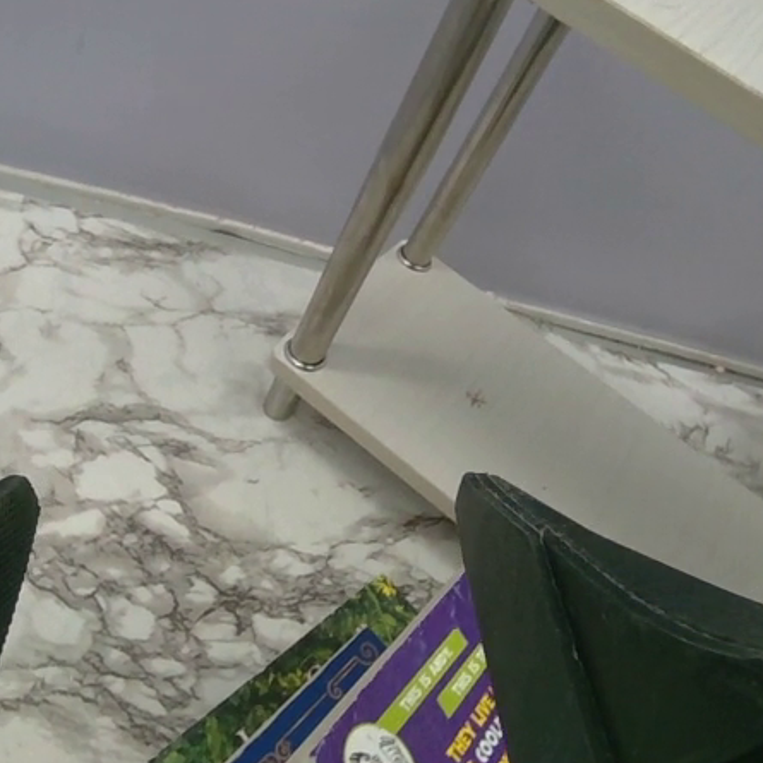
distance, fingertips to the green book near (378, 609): 9 in
